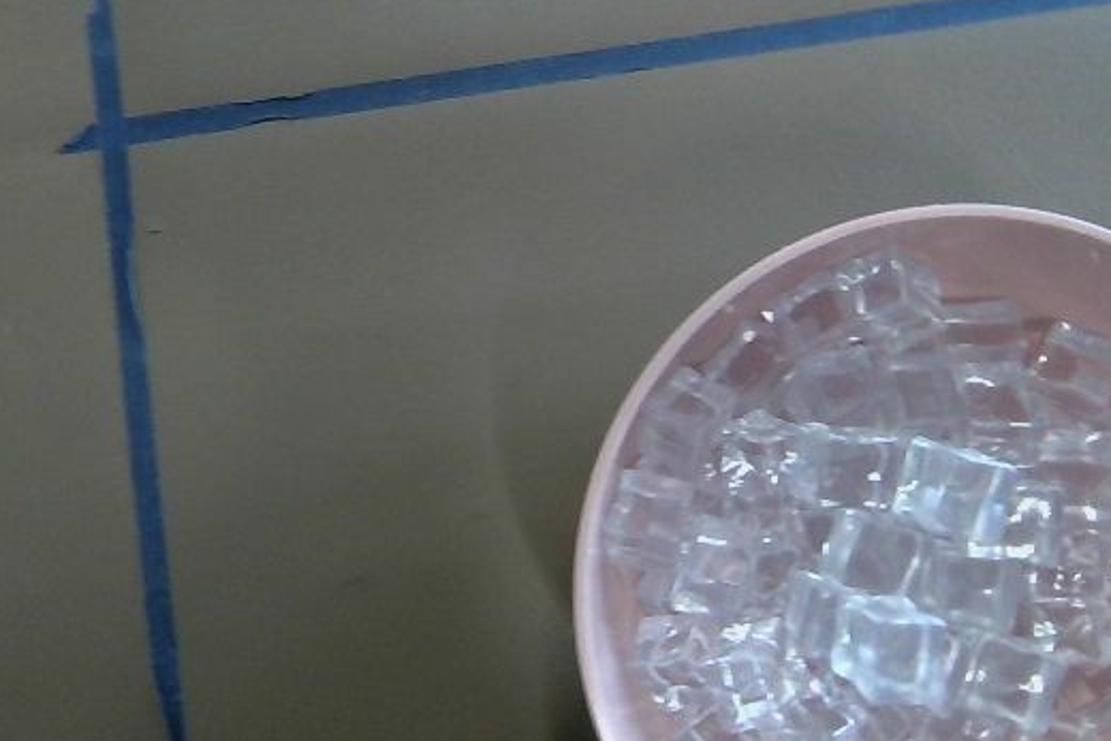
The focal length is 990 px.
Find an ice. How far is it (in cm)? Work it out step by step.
Location: (889, 650)
Edges: (834, 646), (949, 654)
Size in pixels = sqrt((949 - 834)^2 + (654 - 646)^2) = 115 px
Real size ≈ 3.4 cm
Depth = focal length * real size / size in pixels = 990 * 3.4 / 115 = 29.3 cm
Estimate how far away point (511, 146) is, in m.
0.359
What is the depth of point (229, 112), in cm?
36.2
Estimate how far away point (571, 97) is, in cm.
36.0
